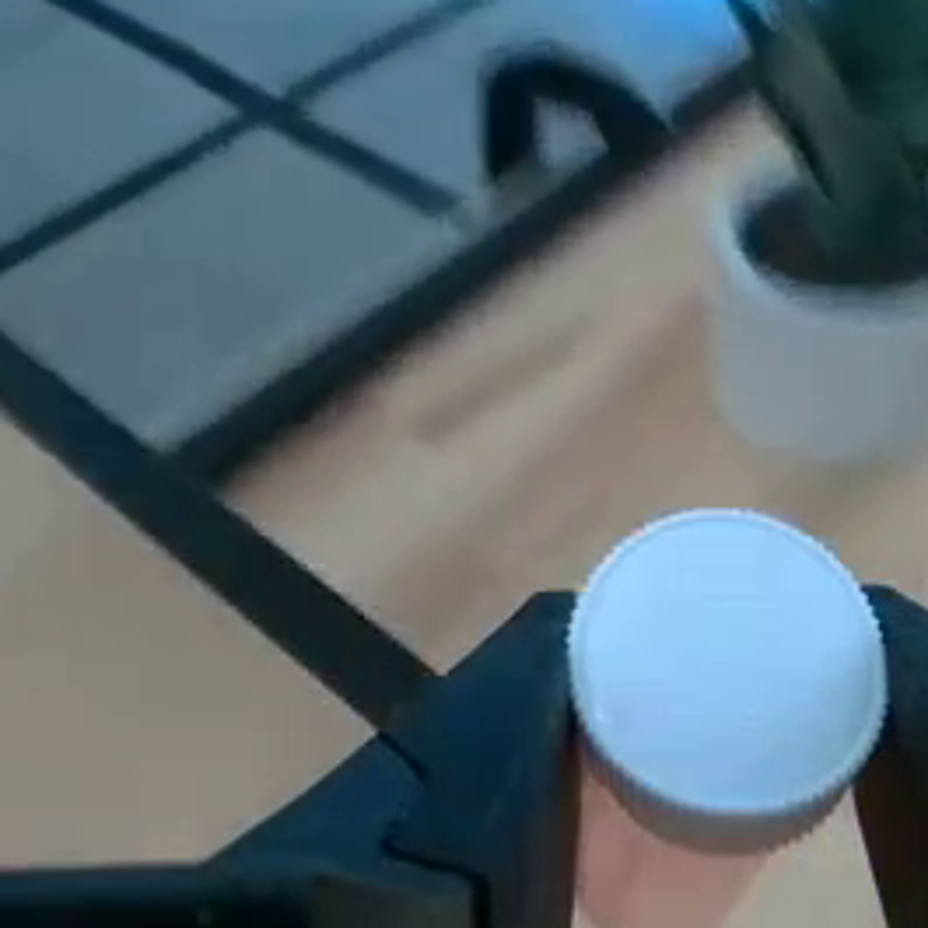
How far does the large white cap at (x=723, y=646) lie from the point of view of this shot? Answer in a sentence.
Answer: The large white cap at (x=723, y=646) lies at roughly 9.0 cm from the camera.
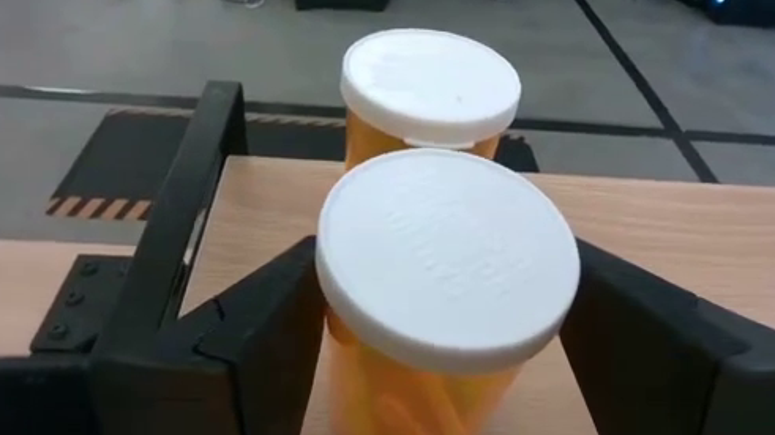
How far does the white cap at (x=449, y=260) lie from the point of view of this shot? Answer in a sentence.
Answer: The white cap at (x=449, y=260) lies at roughly 8.7 cm from the camera.
